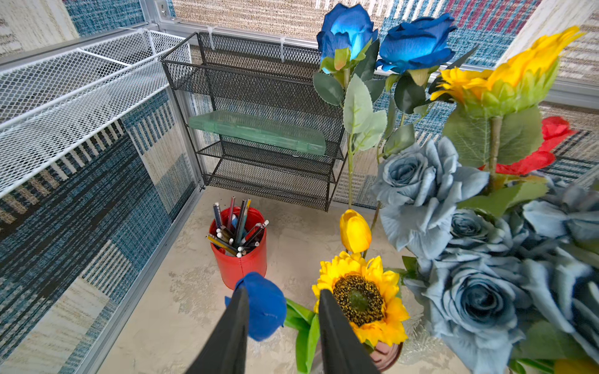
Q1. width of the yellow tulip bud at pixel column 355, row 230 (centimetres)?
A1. Close to 3.2 cm.

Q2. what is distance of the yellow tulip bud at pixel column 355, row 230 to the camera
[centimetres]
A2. 22.4 cm.

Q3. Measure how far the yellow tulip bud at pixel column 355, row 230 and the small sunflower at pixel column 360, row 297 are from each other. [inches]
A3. Looks like 2.5 in.

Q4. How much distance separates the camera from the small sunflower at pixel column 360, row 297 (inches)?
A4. Approximately 8.5 in.

